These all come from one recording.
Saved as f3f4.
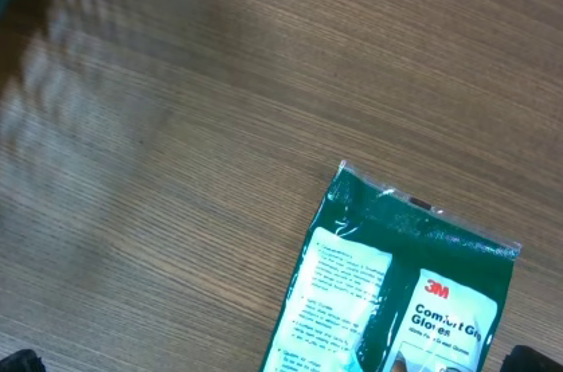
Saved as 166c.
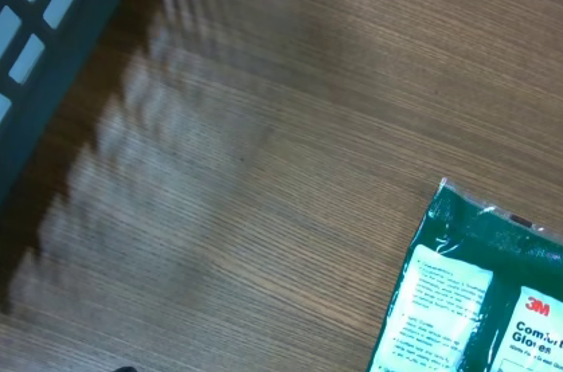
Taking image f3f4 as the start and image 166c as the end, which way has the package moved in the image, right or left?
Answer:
right
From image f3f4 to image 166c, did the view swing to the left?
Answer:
yes
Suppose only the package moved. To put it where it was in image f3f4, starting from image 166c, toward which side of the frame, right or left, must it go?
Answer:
left
